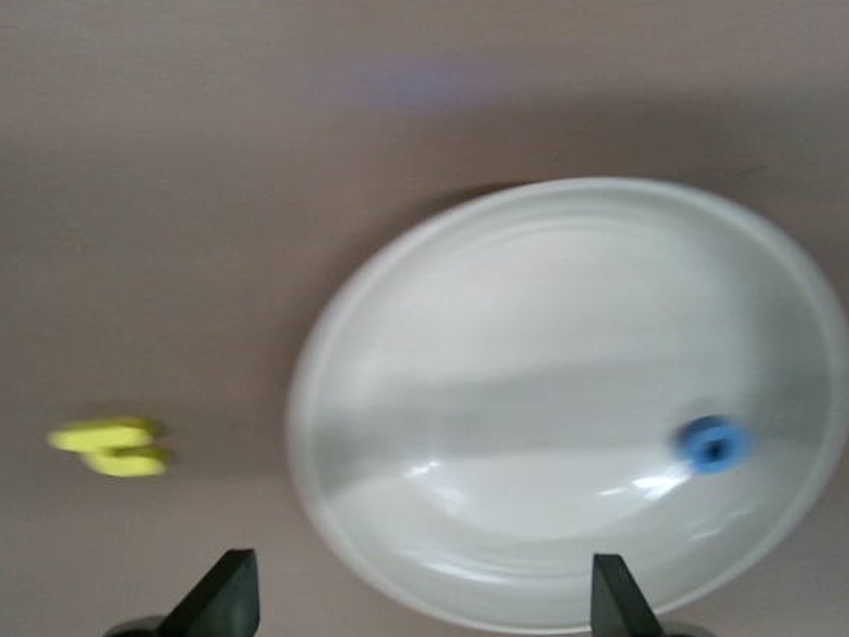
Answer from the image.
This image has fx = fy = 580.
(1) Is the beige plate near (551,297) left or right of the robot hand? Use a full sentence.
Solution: Measured against the claw, the beige plate near (551,297) lies right.
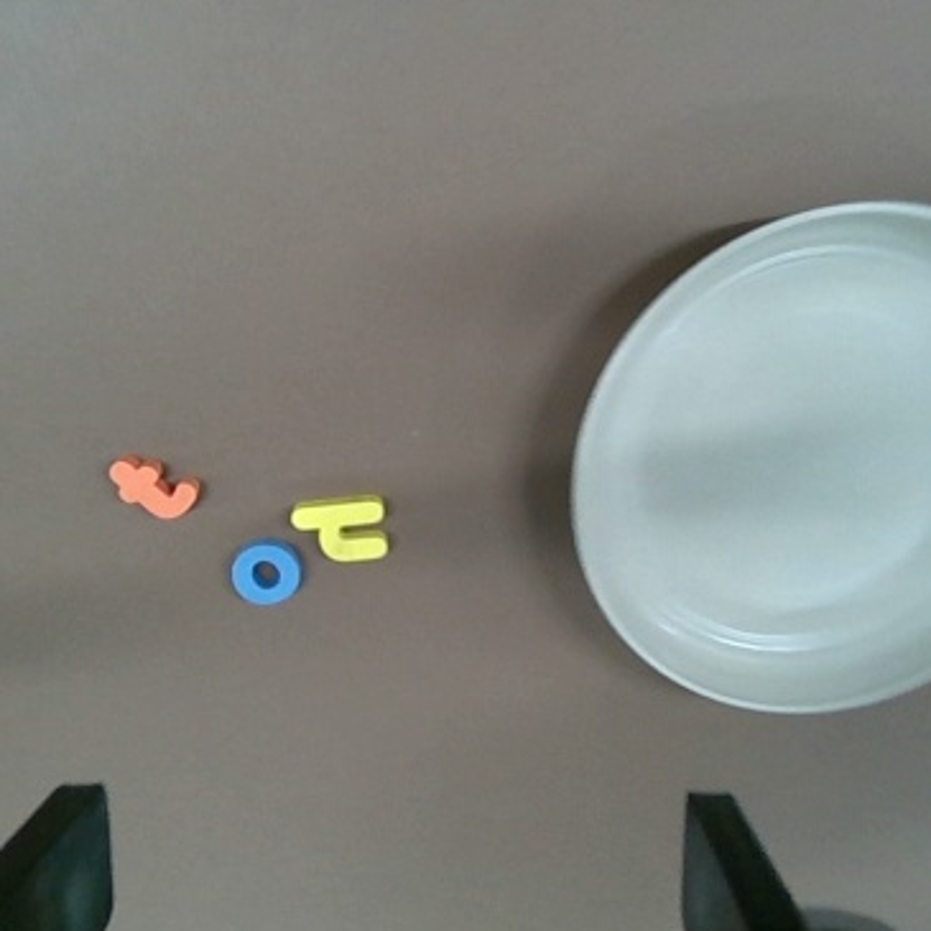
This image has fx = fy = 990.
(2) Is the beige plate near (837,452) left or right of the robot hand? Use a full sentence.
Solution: Measured against the claw, the beige plate near (837,452) lies right.
